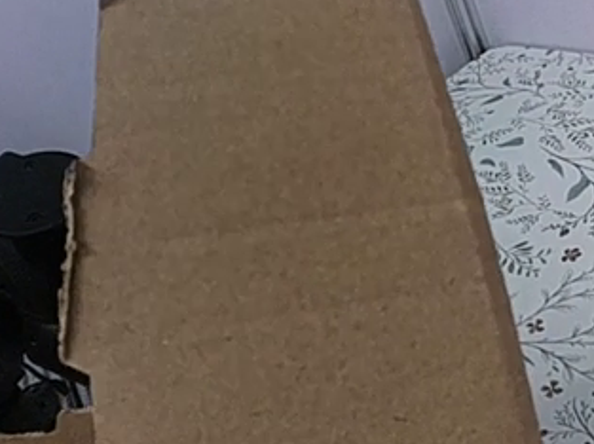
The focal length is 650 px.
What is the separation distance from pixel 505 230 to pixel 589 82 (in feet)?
0.891

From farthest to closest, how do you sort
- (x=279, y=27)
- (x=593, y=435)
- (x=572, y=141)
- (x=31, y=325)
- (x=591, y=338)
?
(x=572, y=141) > (x=591, y=338) > (x=593, y=435) > (x=31, y=325) > (x=279, y=27)

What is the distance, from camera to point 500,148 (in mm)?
669

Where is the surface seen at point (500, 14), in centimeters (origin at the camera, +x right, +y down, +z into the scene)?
(29.1, -29.6, 86.4)

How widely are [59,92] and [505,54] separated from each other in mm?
604

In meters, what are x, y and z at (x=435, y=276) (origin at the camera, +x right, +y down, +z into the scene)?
(0.017, 0.007, 0.078)

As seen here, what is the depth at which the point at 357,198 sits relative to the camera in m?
0.082

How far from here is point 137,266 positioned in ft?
0.257

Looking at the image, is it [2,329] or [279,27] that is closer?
[279,27]

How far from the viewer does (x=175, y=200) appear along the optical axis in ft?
0.267

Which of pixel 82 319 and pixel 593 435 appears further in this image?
pixel 593 435

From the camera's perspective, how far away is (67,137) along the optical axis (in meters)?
0.713

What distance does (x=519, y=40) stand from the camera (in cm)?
86.5

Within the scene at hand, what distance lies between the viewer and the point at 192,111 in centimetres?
8.6

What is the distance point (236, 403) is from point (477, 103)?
0.763m

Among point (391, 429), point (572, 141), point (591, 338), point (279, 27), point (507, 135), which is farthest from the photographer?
point (507, 135)

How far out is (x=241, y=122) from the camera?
86 mm

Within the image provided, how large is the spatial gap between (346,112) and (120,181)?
0.032 metres

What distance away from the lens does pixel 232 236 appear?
80mm

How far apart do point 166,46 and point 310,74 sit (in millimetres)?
21

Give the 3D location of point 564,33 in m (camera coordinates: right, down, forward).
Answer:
(0.356, -0.247, 0.783)

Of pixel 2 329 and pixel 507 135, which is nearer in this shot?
pixel 2 329
